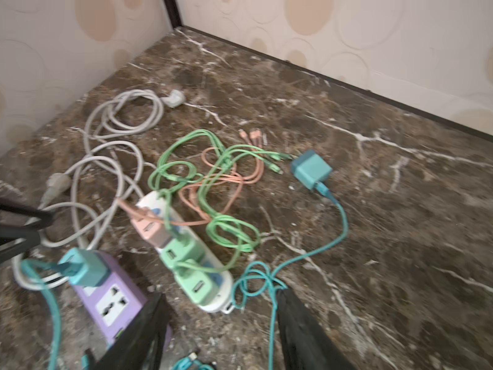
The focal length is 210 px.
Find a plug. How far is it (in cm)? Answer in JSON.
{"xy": [86, 269], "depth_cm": 24.5}
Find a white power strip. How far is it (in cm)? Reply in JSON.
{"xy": [221, 303], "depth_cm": 24.6}
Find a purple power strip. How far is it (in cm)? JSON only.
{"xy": [115, 301], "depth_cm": 26.5}
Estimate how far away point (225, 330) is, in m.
0.257
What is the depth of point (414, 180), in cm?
30.5
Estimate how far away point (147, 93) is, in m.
0.474
